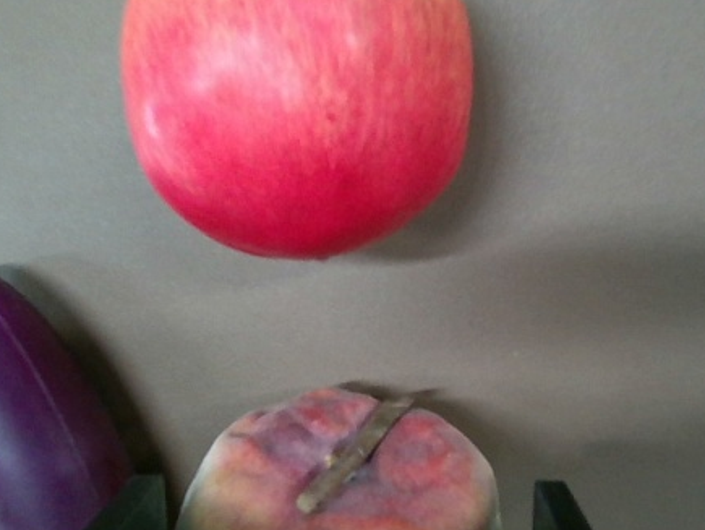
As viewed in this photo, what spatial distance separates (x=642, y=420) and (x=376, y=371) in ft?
0.246

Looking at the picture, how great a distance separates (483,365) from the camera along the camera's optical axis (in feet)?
0.575

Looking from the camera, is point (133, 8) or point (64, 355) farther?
point (64, 355)

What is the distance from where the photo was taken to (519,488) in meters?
0.176

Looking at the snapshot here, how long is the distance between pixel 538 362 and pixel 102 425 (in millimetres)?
130

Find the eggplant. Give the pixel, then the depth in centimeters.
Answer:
[10, 409], 18.1 centimeters

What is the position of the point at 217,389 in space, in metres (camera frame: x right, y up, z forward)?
(-0.041, -0.039, 0.198)

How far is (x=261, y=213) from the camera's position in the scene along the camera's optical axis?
4.74 inches

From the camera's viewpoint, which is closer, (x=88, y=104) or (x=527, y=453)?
(x=527, y=453)

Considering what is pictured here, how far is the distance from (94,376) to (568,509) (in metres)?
0.153

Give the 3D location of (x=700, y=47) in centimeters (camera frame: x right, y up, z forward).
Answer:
(8.8, 5.5, 15.1)

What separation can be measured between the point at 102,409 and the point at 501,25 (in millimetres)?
162

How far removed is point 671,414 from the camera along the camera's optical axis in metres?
0.163

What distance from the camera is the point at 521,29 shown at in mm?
162

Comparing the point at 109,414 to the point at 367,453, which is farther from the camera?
the point at 109,414

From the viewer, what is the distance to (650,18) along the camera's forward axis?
15.4 centimetres

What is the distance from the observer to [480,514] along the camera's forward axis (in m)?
0.136

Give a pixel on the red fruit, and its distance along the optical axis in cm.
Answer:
(299, 68), 10.7 cm

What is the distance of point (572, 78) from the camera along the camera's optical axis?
16.0 cm
